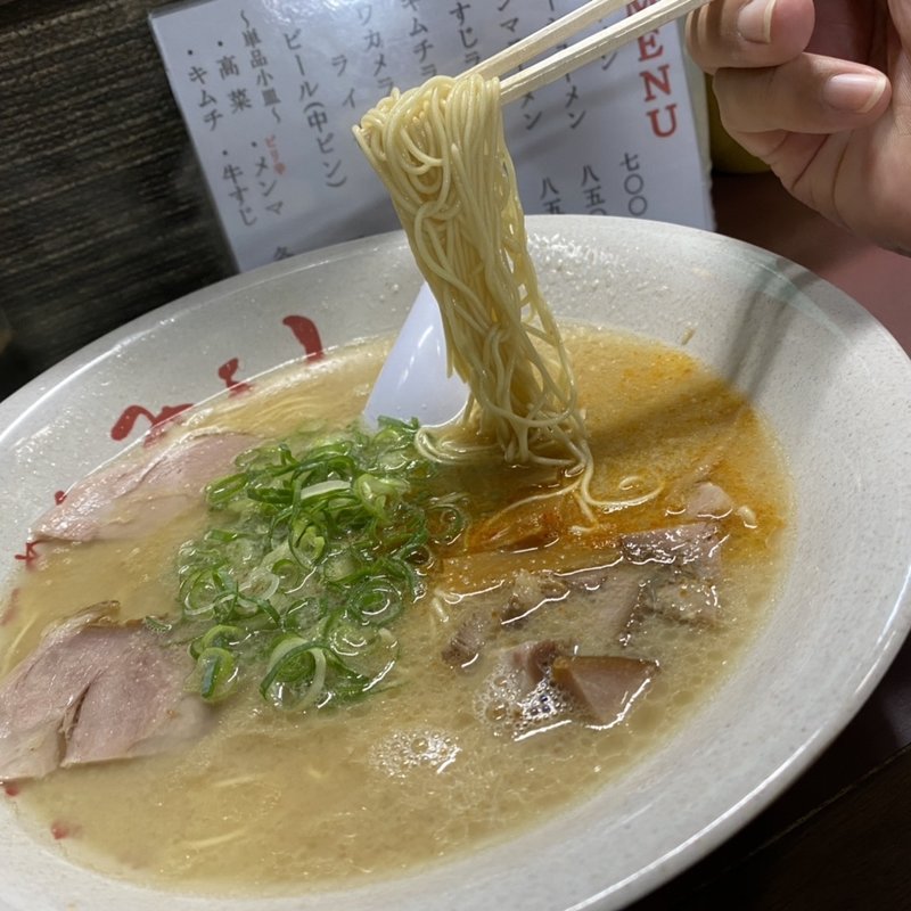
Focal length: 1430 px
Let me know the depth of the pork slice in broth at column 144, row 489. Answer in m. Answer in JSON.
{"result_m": 0.351}
